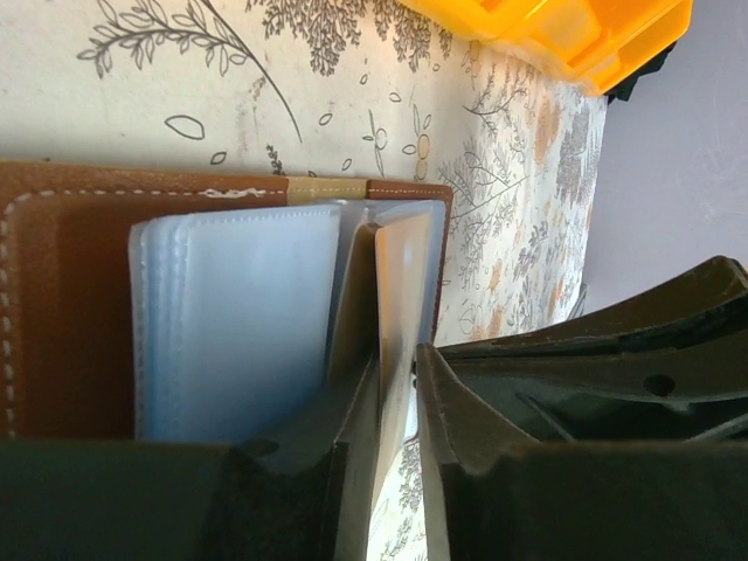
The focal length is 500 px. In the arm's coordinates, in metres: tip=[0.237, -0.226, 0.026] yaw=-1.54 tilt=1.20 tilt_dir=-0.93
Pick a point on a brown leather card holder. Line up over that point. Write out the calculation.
Brown leather card holder: pixel (61, 293)
Going straight down, the gripper lands at: (399, 349)
Offset right in the image ≈ -0.085 m
Offset up in the image ≈ 0.042 m
Image right, in the arm's axes = (cos(yaw), sin(yaw)) = (cos(-1.54), sin(-1.54)) = (0.031, -1.000)
Image up, in the arm's axes = (-sin(yaw), cos(yaw)) = (1.000, 0.031)
Move = offset right * image right + offset up * image up = -0.085 * (0.031, -1.000) + 0.042 * (1.000, 0.031) = (0.039, 0.086) m
Target = tip + move = (0.237, -0.226) + (0.039, 0.086) = (0.276, -0.140) m
Distance to move = sqrt(0.039^2 + 0.086^2) = 0.094 m
Lined up to begin with (within 0.02 m)? 0.094 >= 0.02, so no
